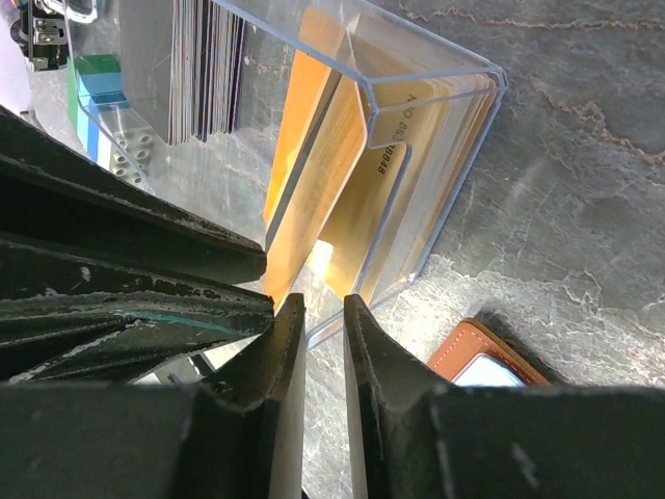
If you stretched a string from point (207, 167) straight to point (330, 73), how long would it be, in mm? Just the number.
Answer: 179
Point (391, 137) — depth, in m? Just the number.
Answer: 0.119
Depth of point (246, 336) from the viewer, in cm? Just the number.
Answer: 12.2
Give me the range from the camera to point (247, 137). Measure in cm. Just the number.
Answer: 24.4
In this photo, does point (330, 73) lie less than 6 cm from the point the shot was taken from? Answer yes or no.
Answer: no
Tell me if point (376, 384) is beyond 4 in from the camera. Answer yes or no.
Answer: no
